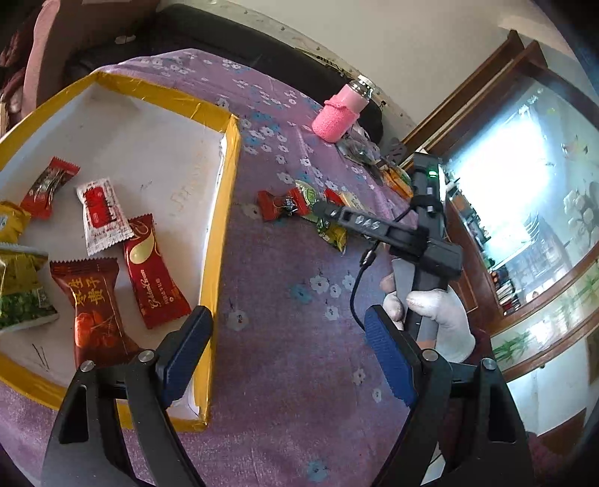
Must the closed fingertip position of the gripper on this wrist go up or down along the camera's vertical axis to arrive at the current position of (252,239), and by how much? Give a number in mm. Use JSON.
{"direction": "up", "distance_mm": 41}

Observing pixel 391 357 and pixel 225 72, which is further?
pixel 225 72

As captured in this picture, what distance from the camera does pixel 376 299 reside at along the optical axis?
0.284m

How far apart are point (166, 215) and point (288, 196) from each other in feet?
0.474

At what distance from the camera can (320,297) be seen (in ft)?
0.755

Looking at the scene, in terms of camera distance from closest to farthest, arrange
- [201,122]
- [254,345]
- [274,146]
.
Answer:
1. [254,345]
2. [201,122]
3. [274,146]

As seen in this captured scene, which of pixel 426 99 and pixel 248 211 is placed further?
pixel 426 99

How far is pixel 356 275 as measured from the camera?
11.29 inches

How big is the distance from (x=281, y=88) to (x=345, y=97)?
23.1cm

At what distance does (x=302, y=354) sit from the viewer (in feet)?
0.593

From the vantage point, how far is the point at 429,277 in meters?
0.186

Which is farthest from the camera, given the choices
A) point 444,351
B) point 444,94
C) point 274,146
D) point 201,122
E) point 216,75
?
point 444,94

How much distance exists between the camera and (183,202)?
191mm

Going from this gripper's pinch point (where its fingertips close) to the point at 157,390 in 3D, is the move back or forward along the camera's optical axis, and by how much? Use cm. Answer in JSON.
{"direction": "back", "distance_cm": 7.4}

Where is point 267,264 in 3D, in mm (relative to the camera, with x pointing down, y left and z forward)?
(17, 19, 215)

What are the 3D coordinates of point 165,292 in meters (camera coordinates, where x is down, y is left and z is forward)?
(0.031, 0.081, 0.136)

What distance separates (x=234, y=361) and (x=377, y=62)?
191.6 centimetres

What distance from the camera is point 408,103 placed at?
1423mm

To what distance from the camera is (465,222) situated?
0.993m

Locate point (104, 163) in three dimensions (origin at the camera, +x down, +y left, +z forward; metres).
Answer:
(-0.076, 0.172, 0.154)

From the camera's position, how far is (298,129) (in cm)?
41.5

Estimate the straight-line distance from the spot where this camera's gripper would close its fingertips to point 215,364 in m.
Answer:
0.068

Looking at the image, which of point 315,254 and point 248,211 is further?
point 315,254

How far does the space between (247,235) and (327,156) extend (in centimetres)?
30.4

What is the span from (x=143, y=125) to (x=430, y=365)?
12.58 inches

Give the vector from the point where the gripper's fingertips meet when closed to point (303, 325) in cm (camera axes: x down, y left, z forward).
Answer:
(3.7, -1.4, 6.8)

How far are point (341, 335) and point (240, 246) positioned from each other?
133 millimetres
